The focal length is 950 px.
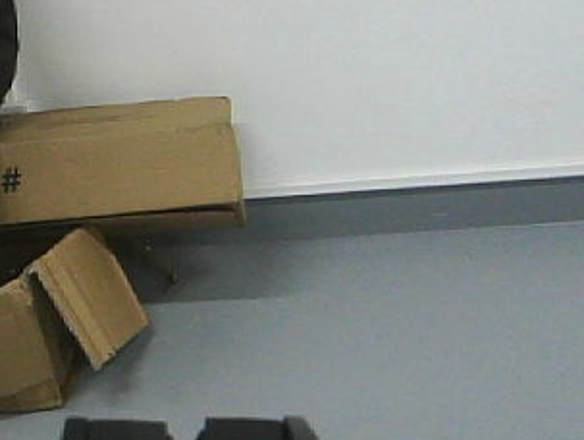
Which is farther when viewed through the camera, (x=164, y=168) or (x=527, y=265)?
(x=527, y=265)

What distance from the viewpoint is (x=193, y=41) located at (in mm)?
1887

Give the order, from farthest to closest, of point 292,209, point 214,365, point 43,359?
1. point 292,209
2. point 214,365
3. point 43,359

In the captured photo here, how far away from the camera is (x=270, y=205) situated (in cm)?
204.5

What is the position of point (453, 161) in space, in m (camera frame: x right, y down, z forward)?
(0.329, -0.120, 2.020)

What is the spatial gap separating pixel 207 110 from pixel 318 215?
0.39m

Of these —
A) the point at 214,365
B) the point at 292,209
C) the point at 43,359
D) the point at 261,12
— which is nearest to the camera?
the point at 43,359

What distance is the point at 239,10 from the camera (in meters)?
1.86

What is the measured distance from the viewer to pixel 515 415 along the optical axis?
1540 millimetres

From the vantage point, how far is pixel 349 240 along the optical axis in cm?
206.3

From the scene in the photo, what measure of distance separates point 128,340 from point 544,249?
85.7cm

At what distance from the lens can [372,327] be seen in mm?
1779

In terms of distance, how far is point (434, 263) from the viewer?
1.96 metres

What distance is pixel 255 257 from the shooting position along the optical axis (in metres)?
2.04

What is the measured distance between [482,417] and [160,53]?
0.92 metres

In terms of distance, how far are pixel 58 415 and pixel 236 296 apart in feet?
1.52

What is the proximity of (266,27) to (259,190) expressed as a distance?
351mm

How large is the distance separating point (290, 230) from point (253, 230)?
0.258 feet

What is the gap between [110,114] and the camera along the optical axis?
6.047ft

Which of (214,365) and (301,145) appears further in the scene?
(301,145)

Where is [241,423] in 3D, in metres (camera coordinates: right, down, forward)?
(-0.007, 0.027, 0.127)

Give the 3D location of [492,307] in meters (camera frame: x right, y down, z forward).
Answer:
(0.365, 0.162, 1.812)

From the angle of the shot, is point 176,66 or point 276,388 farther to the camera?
point 176,66
